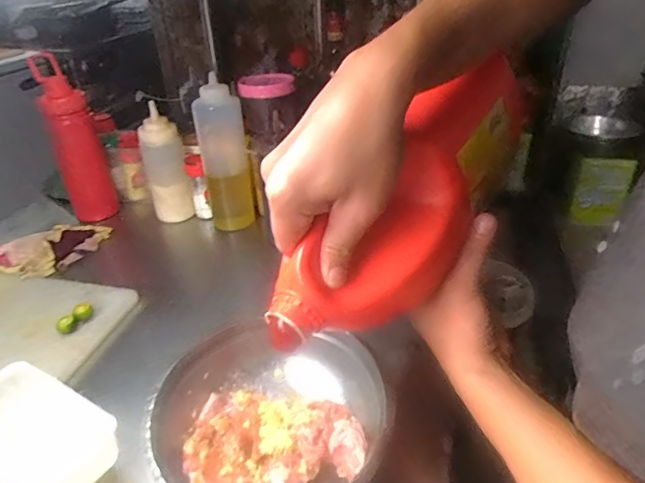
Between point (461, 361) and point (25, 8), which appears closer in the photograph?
point (461, 361)

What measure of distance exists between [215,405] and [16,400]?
0.539 feet

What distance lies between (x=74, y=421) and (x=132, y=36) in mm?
551

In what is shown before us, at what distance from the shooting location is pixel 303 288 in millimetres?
321

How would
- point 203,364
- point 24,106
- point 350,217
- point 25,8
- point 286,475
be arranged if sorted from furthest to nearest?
point 24,106 > point 25,8 > point 203,364 > point 286,475 > point 350,217

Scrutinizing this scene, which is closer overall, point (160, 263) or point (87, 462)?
point (87, 462)

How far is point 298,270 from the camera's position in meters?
0.322

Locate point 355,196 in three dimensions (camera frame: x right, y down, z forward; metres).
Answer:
(0.021, -0.028, 0.293)

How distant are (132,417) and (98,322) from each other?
0.161 metres

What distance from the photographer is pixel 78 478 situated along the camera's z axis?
14.43 inches

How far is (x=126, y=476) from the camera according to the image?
0.402m

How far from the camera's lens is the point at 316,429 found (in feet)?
1.249

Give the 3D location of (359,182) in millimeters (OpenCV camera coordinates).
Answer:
(23, -37, 289)

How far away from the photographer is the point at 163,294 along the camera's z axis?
62.3 cm

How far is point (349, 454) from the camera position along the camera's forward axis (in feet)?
1.260

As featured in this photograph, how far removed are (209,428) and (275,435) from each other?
0.237ft

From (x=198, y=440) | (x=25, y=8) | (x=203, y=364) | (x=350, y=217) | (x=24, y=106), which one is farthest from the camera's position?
(x=24, y=106)

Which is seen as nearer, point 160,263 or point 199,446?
point 199,446

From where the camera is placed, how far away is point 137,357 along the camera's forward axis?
1.724 feet

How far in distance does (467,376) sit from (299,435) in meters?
0.145

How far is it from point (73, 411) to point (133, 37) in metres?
0.545

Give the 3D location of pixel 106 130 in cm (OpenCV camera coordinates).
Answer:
(-41.8, -21.4, 90.2)

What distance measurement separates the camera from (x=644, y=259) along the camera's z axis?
24.9 centimetres
